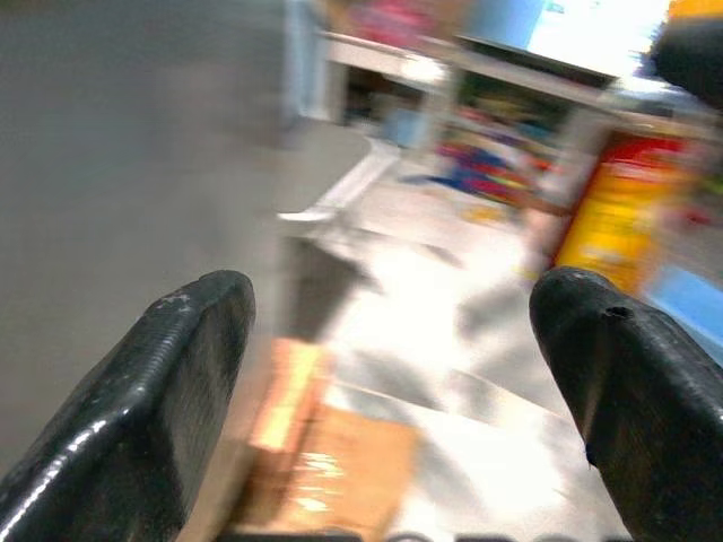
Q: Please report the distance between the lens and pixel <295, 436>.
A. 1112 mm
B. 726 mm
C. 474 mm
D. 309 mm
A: B.
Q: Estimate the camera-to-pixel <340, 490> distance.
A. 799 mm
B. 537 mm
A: A.
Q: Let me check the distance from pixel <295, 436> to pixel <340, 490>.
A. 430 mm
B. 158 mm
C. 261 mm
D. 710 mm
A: B.
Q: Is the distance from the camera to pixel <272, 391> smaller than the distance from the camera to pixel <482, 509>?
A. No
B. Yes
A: B.
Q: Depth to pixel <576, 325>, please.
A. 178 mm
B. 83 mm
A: B.
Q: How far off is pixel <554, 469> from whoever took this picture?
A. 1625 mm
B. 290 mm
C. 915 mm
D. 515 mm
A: C.
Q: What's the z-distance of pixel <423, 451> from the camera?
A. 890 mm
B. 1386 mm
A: A.
